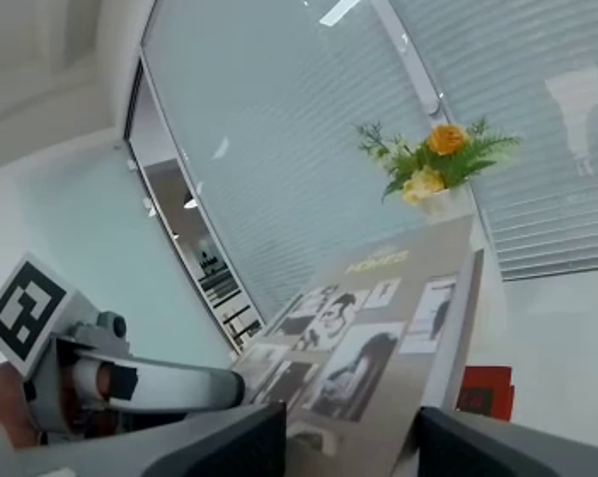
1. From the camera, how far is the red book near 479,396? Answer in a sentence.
It's about 7.3 inches away.
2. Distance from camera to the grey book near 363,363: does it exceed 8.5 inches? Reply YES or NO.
NO
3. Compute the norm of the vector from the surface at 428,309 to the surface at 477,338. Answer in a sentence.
It's about 11.6 inches.
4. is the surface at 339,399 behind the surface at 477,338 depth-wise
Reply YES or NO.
NO
